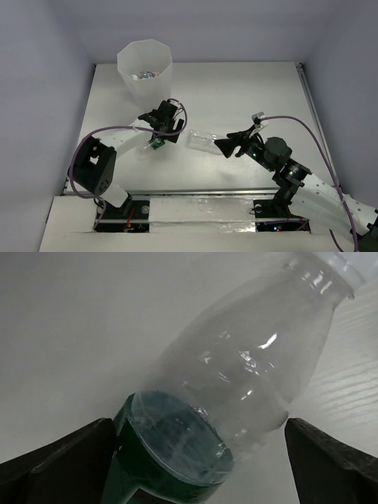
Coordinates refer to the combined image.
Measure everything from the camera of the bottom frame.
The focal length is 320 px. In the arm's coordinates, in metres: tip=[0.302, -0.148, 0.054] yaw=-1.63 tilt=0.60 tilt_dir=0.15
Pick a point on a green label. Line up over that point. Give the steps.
Green label: pixel (136, 485)
Going straight down, the gripper lands at: (198, 423)
Offset right in the picture ≈ -0.024 m
Offset up in the picture ≈ -0.020 m
Picture right, in the arm's axes = (cos(yaw), sin(yaw)) = (cos(-1.63), sin(-1.63)) = (-0.059, -0.998)
Picture up, in the arm's axes = (-sin(yaw), cos(yaw)) = (0.998, -0.059)
Move = offset right × picture right + offset up × picture up = -0.024 × (-0.059, -0.998) + (-0.020) × (0.998, -0.059) = (-0.019, 0.025) m
Target = tip + move = (0.302, -0.148) + (-0.019, 0.025) = (0.283, -0.123) m
Length of the move = √((-0.019)² + 0.025²) = 0.031 m
Lined up before moving (within 0.02 m)? 0.031 ≥ 0.02, so no
